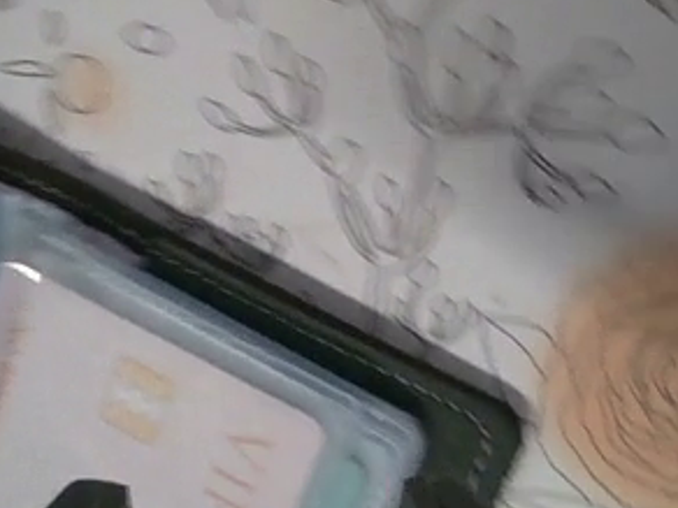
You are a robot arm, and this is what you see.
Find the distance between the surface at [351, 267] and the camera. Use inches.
6 in
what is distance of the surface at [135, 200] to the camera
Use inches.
6 in
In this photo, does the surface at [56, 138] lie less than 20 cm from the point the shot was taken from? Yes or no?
Yes
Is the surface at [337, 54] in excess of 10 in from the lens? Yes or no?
No
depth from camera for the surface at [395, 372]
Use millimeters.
139 mm
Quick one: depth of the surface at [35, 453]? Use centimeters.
15 cm
